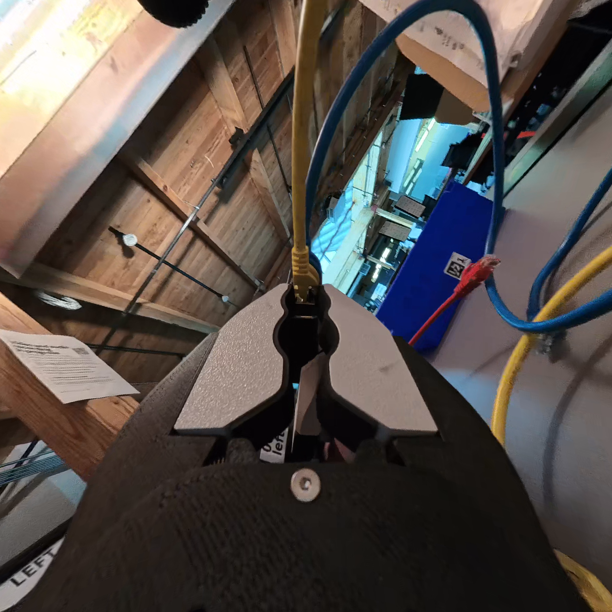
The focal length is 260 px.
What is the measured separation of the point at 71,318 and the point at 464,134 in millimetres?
6723

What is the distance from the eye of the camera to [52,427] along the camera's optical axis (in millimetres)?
794

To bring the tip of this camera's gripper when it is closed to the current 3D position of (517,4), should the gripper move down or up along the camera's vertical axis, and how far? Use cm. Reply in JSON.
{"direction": "up", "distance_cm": 29.6}

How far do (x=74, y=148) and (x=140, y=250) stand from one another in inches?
65.57

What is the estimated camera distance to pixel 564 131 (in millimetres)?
366

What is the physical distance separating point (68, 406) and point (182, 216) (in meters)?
2.73

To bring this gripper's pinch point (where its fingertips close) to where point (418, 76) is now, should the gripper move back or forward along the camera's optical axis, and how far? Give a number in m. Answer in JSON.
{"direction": "forward", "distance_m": 1.359}

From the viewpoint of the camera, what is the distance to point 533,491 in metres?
0.12

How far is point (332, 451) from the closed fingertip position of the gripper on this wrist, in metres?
0.11

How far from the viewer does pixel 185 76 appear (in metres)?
2.48

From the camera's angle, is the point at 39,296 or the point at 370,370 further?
the point at 39,296

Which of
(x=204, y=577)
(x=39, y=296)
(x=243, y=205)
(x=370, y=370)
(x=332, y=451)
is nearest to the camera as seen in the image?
(x=204, y=577)

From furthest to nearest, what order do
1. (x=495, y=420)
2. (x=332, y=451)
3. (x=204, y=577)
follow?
(x=332, y=451) > (x=495, y=420) > (x=204, y=577)

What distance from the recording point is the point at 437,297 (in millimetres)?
405

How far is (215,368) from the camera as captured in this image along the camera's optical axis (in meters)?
0.08

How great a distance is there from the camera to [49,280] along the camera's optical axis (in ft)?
6.79

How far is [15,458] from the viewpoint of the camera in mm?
2749

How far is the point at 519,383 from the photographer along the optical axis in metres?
0.17

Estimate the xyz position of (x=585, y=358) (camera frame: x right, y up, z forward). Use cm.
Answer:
(15.0, -2.8, 13.8)

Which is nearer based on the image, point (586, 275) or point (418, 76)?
point (586, 275)

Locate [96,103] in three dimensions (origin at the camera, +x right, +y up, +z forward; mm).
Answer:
(-1257, 1213, 1540)

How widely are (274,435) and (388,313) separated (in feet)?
1.17

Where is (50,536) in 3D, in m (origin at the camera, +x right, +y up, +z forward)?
(-0.534, -0.482, 0.536)

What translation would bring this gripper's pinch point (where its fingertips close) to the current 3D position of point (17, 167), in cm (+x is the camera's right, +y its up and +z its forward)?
(-156.7, 74.1, 124.7)

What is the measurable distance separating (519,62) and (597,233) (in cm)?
23.3

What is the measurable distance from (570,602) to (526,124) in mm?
2218
